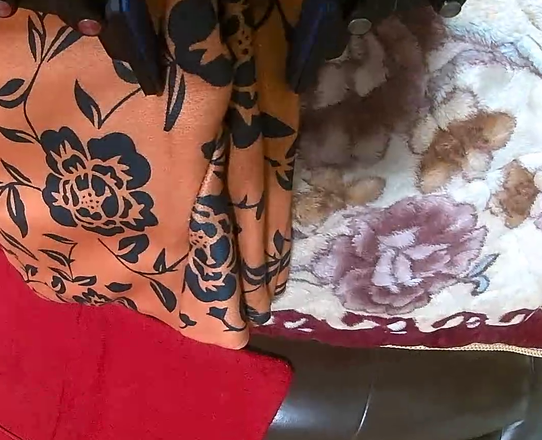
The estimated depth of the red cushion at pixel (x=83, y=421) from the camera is 31.5 centimeters.
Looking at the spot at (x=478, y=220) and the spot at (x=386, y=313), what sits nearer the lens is the spot at (x=478, y=220).
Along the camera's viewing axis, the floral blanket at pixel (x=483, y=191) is 17.1 centimeters out.
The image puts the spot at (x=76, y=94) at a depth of 10.7 centimeters.
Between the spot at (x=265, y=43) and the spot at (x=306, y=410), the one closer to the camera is the spot at (x=265, y=43).
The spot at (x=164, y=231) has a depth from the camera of 14.8 centimeters.
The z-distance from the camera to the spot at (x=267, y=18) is 9.4 centimeters.
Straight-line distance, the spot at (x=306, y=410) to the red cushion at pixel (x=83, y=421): 29.6 centimeters.
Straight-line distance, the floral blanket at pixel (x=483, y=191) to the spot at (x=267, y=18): 17.0 centimeters.
